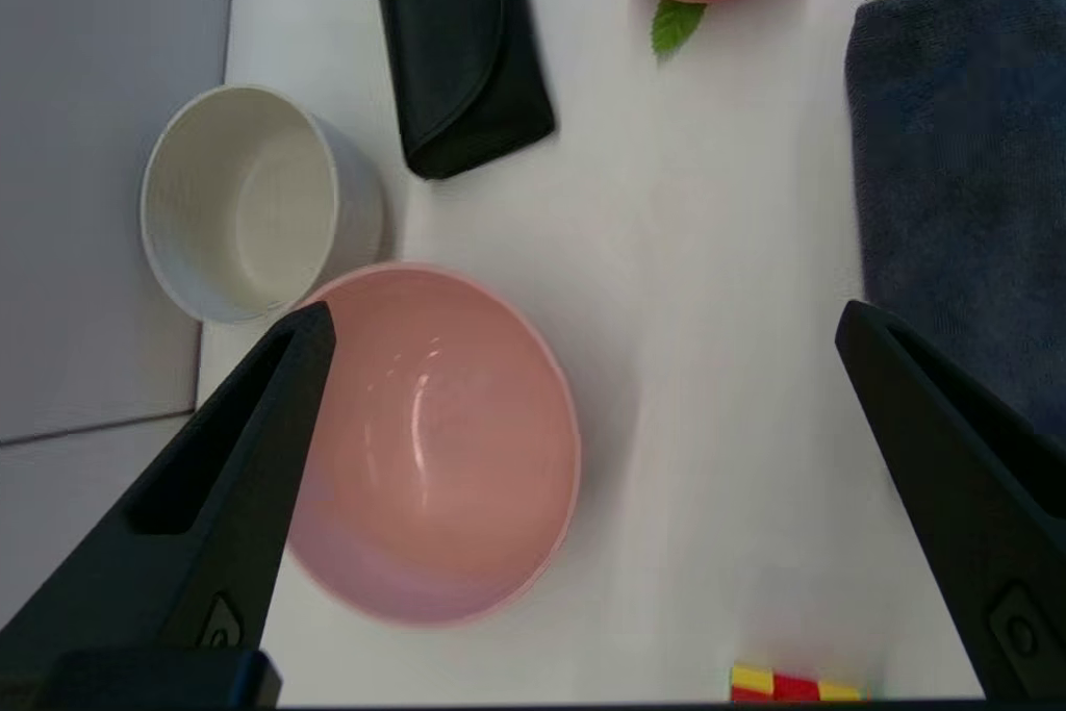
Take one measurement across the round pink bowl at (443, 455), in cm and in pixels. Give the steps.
True size ≈ 14.5 cm
Edges: (425, 625), (450, 273)
Size in the image = √((450 − 425)² + (625 − 273)²) = 353 px
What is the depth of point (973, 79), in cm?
24.8
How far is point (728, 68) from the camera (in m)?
0.30
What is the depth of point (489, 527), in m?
0.33
